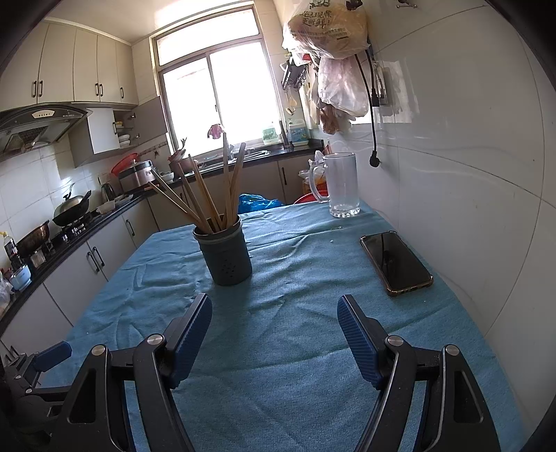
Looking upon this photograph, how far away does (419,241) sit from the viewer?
19.59 inches

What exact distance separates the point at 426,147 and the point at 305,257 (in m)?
0.389

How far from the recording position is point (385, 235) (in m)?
0.375

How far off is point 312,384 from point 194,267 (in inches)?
13.31

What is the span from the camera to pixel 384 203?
677 millimetres

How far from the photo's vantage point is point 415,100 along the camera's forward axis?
0.336m

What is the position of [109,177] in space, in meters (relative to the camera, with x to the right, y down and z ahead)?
(-1.623, -0.614, 1.577)

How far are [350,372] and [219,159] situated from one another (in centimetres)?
203.3

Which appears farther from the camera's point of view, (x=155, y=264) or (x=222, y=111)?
(x=222, y=111)

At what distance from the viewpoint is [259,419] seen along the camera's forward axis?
5.94 inches

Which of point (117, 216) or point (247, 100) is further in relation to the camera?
point (247, 100)

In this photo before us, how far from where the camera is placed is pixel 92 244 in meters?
0.889

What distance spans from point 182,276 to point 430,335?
43.4cm

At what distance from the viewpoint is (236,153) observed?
189.2cm

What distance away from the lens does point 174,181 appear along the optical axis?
4.959 ft

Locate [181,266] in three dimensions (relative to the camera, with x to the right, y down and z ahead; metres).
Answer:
(-0.206, 0.058, 0.444)

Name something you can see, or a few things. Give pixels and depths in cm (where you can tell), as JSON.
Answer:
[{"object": "full glass mug", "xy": [341, 184]}, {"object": "whole phone", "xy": [396, 262], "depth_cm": 30.3}]

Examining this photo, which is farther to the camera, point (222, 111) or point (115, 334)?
point (222, 111)
